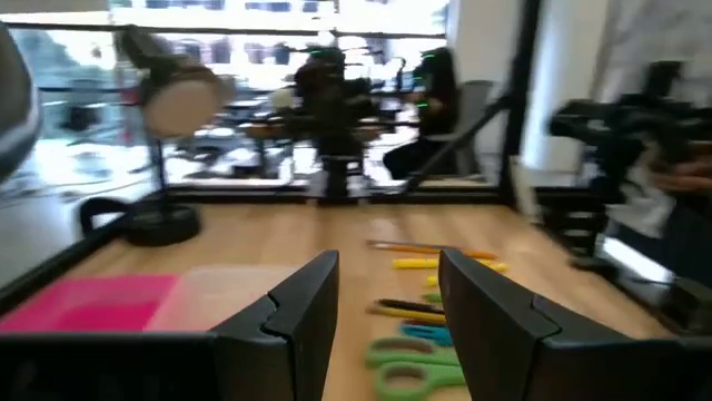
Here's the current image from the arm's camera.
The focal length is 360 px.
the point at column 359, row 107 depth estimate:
0.568 meters
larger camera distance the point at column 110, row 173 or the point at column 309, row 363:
The point at column 110, row 173
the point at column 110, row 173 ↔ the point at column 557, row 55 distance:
4.635 meters
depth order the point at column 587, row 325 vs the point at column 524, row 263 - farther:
The point at column 524, row 263
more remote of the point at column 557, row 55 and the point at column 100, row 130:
The point at column 100, row 130
